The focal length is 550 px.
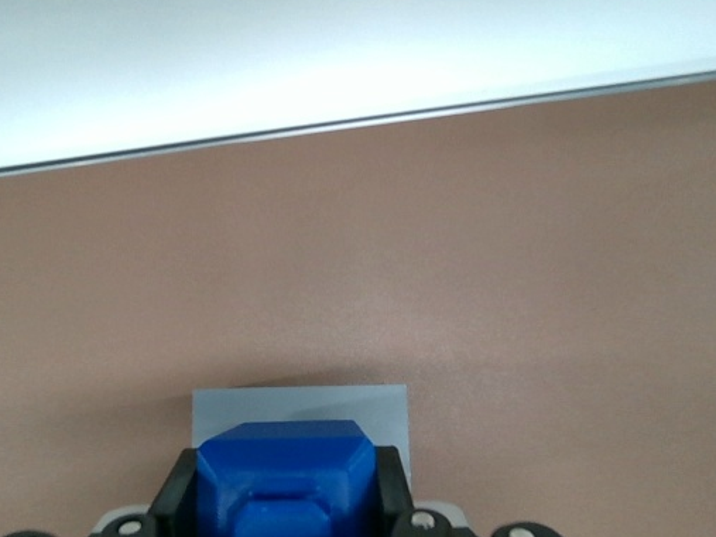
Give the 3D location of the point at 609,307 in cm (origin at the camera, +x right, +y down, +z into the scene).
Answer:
(15.1, 2.3, 33.4)

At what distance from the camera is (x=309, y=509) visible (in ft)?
0.416

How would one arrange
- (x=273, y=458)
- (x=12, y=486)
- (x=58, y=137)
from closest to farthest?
(x=273, y=458)
(x=12, y=486)
(x=58, y=137)

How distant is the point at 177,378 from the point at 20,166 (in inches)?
6.72

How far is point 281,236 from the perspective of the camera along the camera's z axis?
329 millimetres

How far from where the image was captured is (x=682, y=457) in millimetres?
318

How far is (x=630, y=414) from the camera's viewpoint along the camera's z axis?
1.053ft

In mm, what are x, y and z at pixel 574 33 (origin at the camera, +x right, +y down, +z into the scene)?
(146, -160, 377)

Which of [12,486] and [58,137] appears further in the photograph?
[58,137]

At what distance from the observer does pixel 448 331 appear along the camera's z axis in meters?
0.324

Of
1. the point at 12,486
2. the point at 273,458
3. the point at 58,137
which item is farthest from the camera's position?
the point at 58,137

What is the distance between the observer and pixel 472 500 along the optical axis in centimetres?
30.4

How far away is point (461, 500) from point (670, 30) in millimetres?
340

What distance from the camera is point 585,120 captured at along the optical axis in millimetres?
358

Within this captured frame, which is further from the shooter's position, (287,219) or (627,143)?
(627,143)

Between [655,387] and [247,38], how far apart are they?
33.5cm

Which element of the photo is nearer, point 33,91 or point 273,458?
point 273,458

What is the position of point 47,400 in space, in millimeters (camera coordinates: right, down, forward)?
(-177, 75, 299)

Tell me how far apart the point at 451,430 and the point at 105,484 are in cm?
19.6

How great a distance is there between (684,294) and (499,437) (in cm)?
14.5

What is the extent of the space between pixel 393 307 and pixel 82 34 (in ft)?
0.897

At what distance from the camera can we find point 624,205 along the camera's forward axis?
348 mm

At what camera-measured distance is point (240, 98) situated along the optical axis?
0.350 meters
